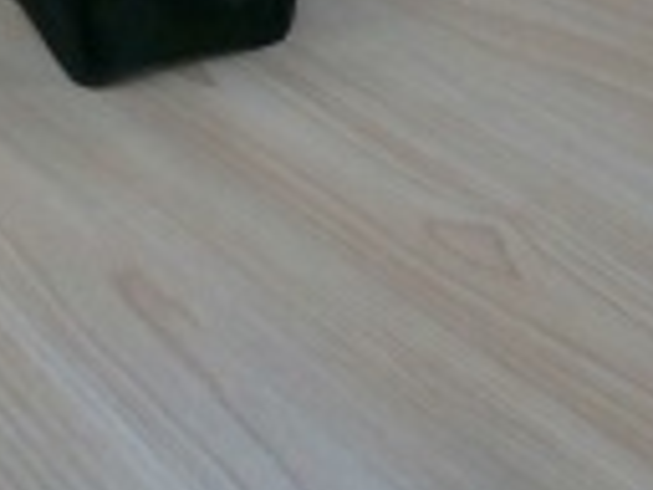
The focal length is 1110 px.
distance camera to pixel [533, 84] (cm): 26.6
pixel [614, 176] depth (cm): 24.4
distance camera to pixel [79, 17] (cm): 24.0
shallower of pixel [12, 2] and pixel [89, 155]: pixel [89, 155]
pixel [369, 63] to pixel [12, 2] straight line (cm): 9.2
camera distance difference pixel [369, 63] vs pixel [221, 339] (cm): 6.5
